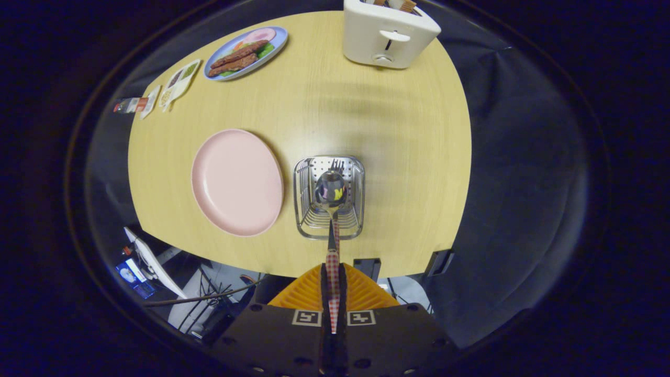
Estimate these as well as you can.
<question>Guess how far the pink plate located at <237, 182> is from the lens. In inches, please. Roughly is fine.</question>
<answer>Its depth is about 10 inches.</answer>
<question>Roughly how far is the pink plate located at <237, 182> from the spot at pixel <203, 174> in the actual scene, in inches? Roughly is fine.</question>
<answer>approx 4 inches</answer>
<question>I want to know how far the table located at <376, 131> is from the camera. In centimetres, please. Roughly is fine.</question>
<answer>Depth: 26 centimetres.</answer>
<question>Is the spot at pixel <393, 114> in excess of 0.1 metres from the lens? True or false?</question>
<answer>true</answer>
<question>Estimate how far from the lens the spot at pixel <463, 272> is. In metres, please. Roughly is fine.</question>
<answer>It's about 0.26 metres away.</answer>
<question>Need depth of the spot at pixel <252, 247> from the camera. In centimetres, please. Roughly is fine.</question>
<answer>30 centimetres, roughly.</answer>
